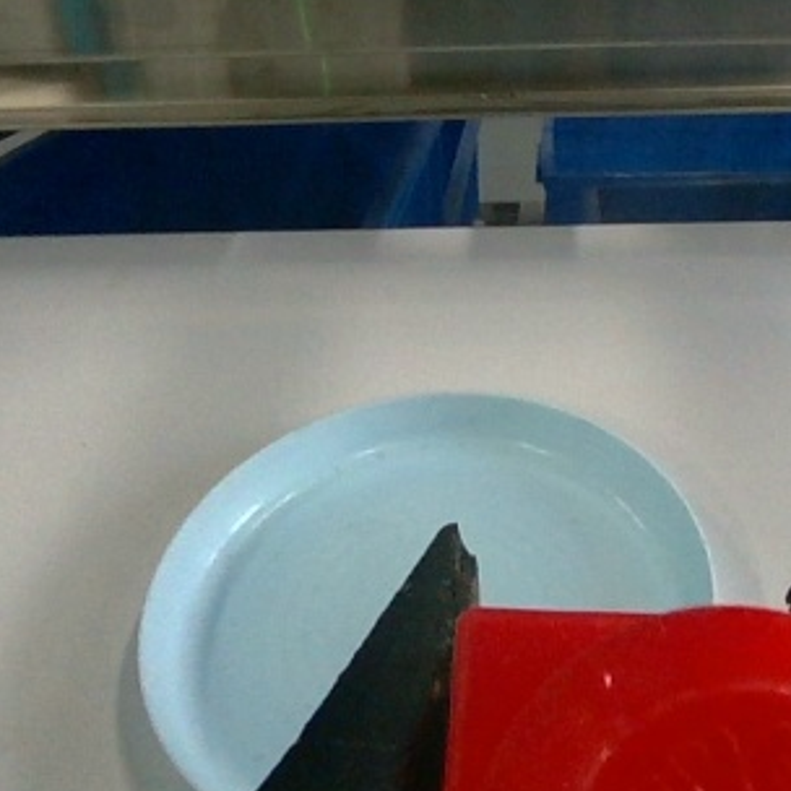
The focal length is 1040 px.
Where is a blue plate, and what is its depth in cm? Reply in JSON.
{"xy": [274, 578], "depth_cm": 36.3}
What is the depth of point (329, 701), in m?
0.074
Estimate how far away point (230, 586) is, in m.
0.360
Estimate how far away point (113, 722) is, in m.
0.322
